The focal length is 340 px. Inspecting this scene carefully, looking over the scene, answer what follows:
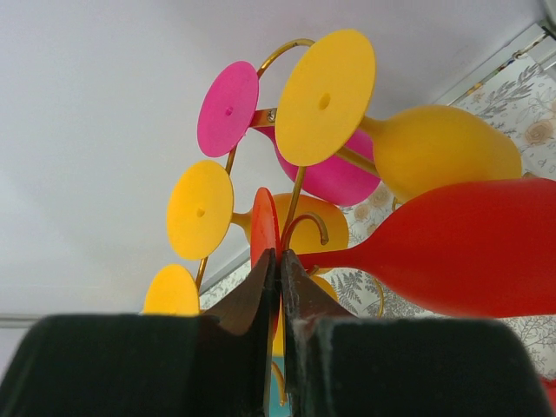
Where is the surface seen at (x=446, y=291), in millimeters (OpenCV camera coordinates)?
(80, 38, 163)

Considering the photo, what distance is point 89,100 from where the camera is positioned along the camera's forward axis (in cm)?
40.9

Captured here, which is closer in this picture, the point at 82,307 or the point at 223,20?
the point at 223,20

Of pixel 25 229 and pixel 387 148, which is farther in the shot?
pixel 25 229

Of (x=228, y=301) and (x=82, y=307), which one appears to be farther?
(x=82, y=307)

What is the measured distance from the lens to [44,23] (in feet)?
1.091

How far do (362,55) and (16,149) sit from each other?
48.3 cm

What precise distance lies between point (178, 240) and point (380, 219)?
37.0cm

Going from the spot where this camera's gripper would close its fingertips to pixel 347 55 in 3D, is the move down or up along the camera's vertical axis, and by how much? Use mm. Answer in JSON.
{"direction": "up", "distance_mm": 99}

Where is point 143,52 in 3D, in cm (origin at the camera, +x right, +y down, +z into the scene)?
(-15.3, -17.8, 37.5)

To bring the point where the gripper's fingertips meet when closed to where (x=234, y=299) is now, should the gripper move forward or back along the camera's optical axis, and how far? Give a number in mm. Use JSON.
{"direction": "back", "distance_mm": 59}

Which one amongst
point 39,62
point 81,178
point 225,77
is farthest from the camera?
point 81,178

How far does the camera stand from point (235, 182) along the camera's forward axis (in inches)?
23.60

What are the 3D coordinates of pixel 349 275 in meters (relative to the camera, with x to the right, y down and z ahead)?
(0.113, 0.104, 0.560)

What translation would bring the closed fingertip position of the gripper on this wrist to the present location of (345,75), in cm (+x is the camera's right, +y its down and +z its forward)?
(3.3, -8.8, 2.2)

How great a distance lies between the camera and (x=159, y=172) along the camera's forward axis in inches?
21.18

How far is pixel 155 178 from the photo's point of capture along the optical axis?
0.548m

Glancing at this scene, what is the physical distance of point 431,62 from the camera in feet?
1.547

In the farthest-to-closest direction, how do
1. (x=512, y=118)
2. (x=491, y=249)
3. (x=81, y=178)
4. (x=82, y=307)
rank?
(x=82, y=307), (x=81, y=178), (x=512, y=118), (x=491, y=249)

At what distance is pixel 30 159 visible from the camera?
18.32 inches

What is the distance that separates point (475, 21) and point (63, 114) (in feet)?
1.752

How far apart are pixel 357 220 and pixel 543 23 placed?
0.359 meters

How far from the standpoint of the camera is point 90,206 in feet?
1.872

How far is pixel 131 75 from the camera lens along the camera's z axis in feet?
1.293

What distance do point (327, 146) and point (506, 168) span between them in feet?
0.393

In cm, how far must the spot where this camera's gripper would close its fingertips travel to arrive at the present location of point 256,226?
3.9

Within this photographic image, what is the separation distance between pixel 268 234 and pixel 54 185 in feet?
1.621
